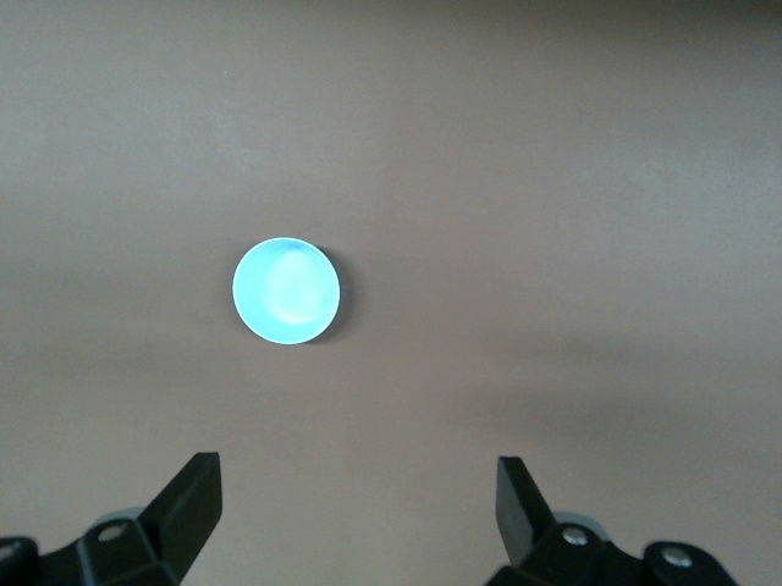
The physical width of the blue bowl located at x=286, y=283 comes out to 12.0 cm.
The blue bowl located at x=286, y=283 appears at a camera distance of 55.8 cm.
